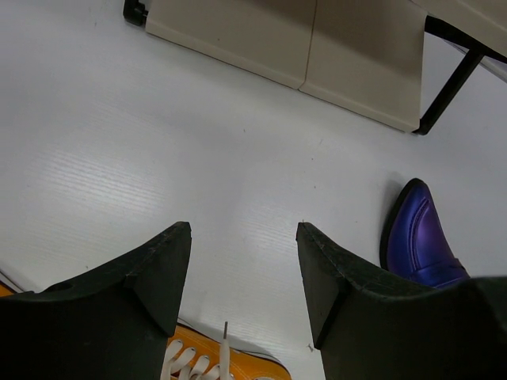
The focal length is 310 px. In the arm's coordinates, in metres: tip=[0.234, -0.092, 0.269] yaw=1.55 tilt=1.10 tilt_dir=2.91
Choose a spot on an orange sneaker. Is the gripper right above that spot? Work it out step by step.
Orange sneaker: at (196, 356)
Where the gripper would land: (173, 241)
Offset right in the picture: about 0.021 m
Offset up in the picture: about -0.124 m
Picture right, in the arm's axes = (cos(yaw), sin(yaw)) = (cos(1.55), sin(1.55)) = (0.021, 1.000)
Picture up, in the arm's axes = (-sin(yaw), cos(yaw)) = (-1.000, 0.021)
Move = offset right * picture right + offset up * picture up = 0.021 * (0.021, 1.000) + (-0.124) * (-1.000, 0.021) = (0.124, 0.018) m
New position = tip + move = (0.234, -0.092) + (0.124, 0.018) = (0.358, -0.074) m
Length of the move = sqrt(0.124^2 + 0.018^2) = 0.125 m
Lined up (within 0.02 m)? 0.125 >= 0.02, so no
